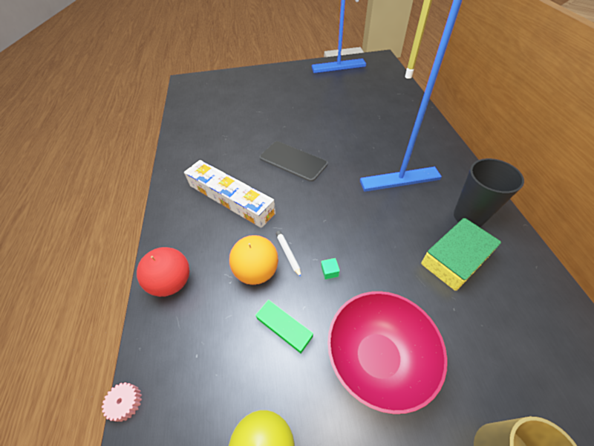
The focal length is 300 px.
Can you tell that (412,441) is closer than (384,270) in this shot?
Yes

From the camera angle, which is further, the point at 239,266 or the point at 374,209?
the point at 374,209

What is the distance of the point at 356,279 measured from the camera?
491 mm

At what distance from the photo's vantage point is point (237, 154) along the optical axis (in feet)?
2.272

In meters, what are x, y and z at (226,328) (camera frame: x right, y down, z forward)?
(-0.106, 0.158, 0.451)

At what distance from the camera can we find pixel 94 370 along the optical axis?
1.018m

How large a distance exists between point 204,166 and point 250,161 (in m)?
0.107

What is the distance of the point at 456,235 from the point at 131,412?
0.526 m

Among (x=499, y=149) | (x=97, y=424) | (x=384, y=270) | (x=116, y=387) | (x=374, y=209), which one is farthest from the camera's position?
(x=97, y=424)

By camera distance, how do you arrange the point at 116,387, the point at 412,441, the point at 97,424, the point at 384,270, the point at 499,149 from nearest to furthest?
the point at 412,441 < the point at 116,387 < the point at 384,270 < the point at 499,149 < the point at 97,424

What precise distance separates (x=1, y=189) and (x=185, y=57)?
5.129 ft

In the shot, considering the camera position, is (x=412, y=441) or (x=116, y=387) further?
(x=116, y=387)

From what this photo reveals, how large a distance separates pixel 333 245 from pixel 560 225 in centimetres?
55.1

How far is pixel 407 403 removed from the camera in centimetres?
35.6

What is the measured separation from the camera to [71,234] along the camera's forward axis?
54.07 inches

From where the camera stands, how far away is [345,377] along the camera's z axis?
379mm

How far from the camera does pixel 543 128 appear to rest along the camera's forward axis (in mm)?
684

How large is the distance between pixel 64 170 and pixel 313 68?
1.523 metres

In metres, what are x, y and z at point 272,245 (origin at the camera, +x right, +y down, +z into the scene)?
(-0.039, 0.035, 0.472)

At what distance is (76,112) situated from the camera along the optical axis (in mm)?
1988

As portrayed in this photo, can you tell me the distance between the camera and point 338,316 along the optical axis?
16.06 inches

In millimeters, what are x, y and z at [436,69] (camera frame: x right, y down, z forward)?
(201, -222, 436)

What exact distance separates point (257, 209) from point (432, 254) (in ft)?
0.980
